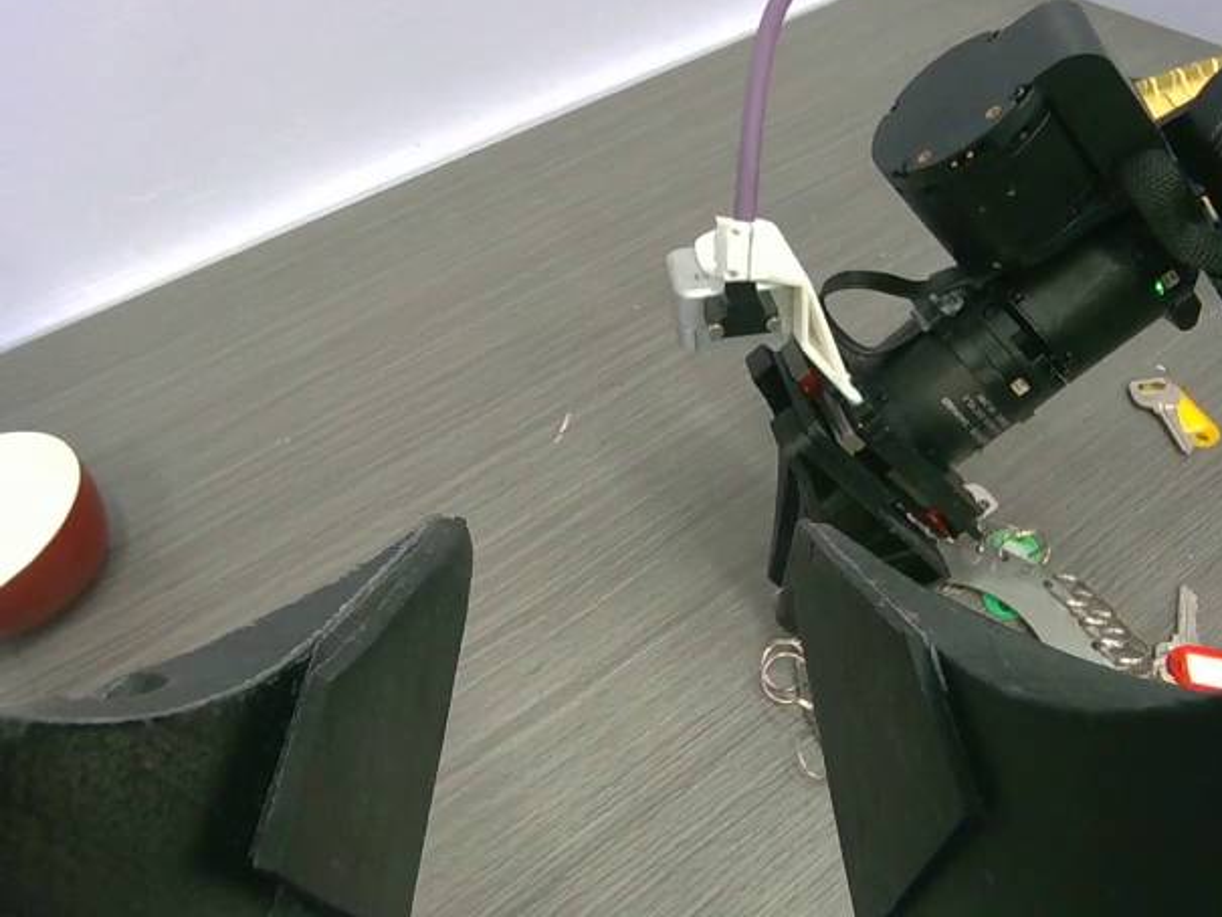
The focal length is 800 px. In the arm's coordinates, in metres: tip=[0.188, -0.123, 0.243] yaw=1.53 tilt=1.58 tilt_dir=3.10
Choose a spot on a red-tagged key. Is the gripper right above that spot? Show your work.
Red-tagged key: pixel (1200, 669)
Where the gripper would land: (698, 842)
Offset right in the image ≈ 0.223 m
Offset up in the image ≈ 0.060 m
Image right, in the arm's axes = (cos(yaw), sin(yaw)) = (cos(1.53), sin(1.53)) = (0.041, 0.999)
Image up, in the arm's axes = (-sin(yaw), cos(yaw)) = (-0.999, 0.041)
Move = offset right × image right + offset up × image up = 0.223 × (0.041, 0.999) + 0.060 × (-0.999, 0.041) = (-0.051, 0.225) m
Goal = tip + move = (0.188, -0.123) + (-0.051, 0.225) = (0.137, 0.102) m
Distance to move = √((-0.051)² + 0.225²) = 0.231 m
Lined up (within 0.02 m)? 0.231 ≥ 0.02, so no
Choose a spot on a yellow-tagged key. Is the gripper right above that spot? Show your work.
Yellow-tagged key: pixel (1192, 431)
Where the gripper would land: (698, 842)
Offset right in the image ≈ 0.276 m
Offset up in the image ≈ 0.192 m
Image right, in the arm's axes = (cos(yaw), sin(yaw)) = (cos(1.53), sin(1.53)) = (0.041, 0.999)
Image up, in the arm's axes = (-sin(yaw), cos(yaw)) = (-0.999, 0.041)
Move = offset right × image right + offset up × image up = 0.276 × (0.041, 0.999) + 0.192 × (-0.999, 0.041) = (-0.180, 0.284) m
Goal = tip + move = (0.188, -0.123) + (-0.180, 0.284) = (0.008, 0.161) m
Distance to move = √((-0.180)² + 0.284²) = 0.336 m
Lined up (within 0.02 m)? 0.336 ≥ 0.02, so no
